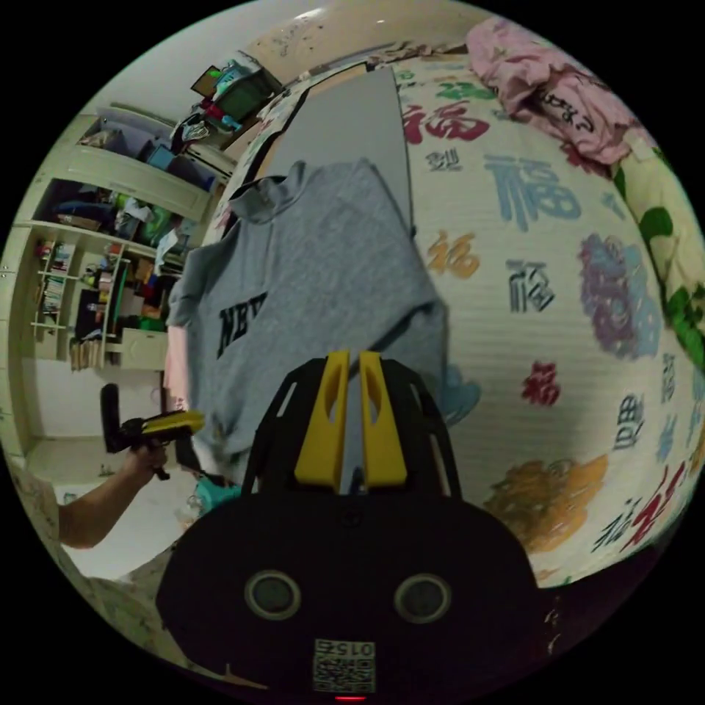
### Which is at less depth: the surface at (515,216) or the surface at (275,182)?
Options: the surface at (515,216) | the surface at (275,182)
the surface at (515,216)

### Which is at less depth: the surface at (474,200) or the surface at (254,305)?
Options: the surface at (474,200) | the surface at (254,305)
the surface at (474,200)

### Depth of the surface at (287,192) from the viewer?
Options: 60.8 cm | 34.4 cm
34.4 cm

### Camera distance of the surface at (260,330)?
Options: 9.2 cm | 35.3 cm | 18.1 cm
35.3 cm

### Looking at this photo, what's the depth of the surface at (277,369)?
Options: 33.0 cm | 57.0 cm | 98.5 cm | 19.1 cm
33.0 cm

